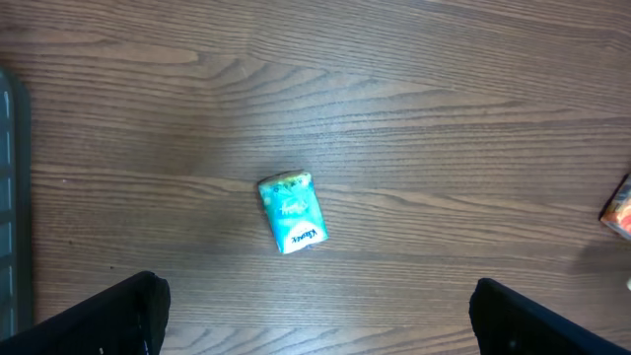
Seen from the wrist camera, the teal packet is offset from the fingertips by 1.2 in to the left.
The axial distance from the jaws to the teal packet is 8.0 in.
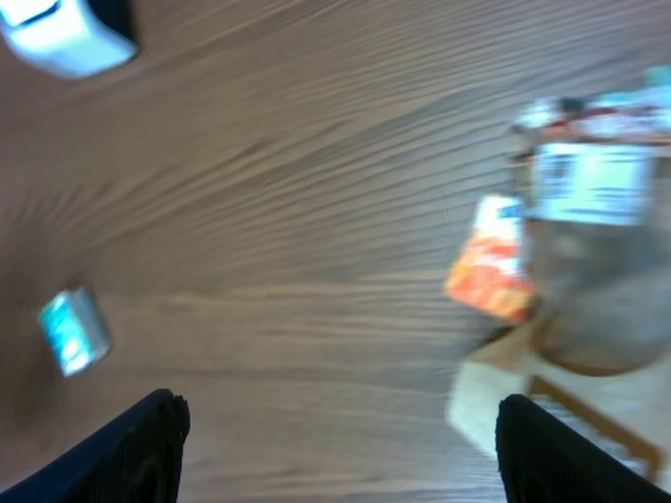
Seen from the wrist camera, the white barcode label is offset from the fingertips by 4.5 in to the right.
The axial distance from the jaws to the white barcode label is 5.5 in.
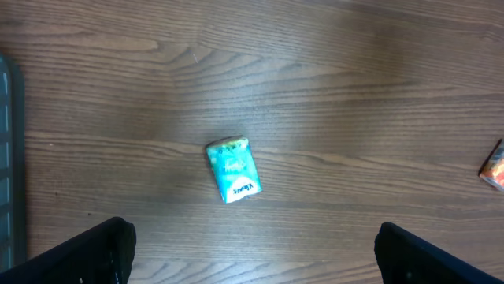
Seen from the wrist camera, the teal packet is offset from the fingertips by 1.1 in to the left.
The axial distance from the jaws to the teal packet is 7.9 in.
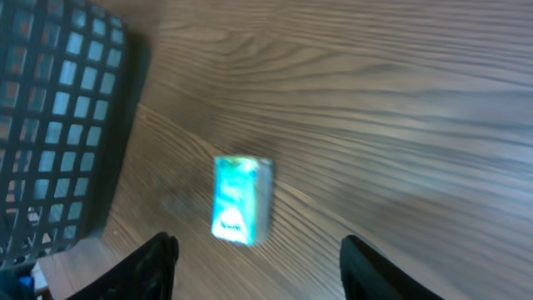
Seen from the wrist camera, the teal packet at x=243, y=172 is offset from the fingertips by 0.7 in to the left.
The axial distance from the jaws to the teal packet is 5.1 in.
